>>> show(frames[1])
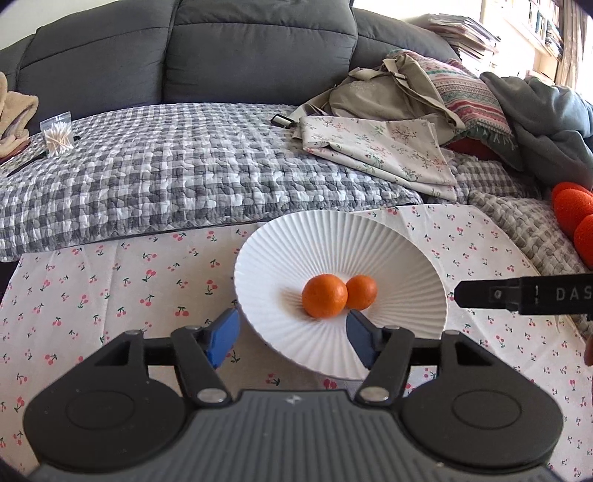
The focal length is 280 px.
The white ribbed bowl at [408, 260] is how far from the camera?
About 30.0 centimeters.
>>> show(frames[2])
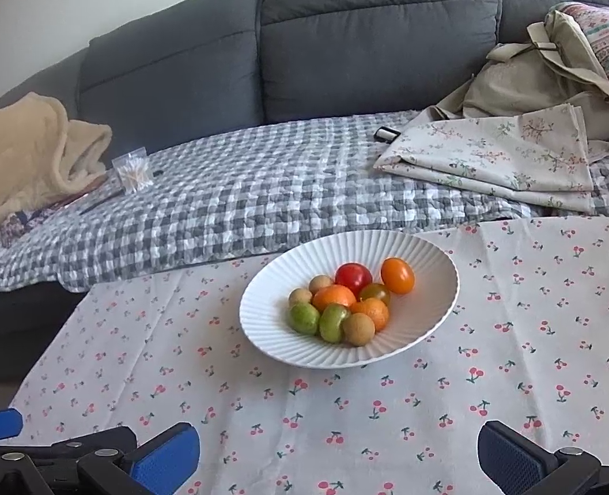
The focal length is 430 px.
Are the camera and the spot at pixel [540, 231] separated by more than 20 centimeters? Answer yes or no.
Yes.
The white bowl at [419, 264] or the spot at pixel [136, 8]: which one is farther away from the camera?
The spot at pixel [136, 8].
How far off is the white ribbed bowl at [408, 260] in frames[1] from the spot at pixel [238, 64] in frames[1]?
About 69.7 centimeters.
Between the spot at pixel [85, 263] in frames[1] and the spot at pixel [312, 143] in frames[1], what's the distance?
About 37.3 centimeters.
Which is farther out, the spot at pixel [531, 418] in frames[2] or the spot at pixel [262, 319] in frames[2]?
The spot at pixel [262, 319] in frames[2].
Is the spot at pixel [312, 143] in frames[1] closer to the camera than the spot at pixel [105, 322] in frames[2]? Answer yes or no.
Yes.
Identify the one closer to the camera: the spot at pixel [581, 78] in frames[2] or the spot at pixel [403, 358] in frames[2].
The spot at pixel [403, 358] in frames[2].
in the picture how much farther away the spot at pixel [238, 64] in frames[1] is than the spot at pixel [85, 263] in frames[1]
About 36.7 centimeters.
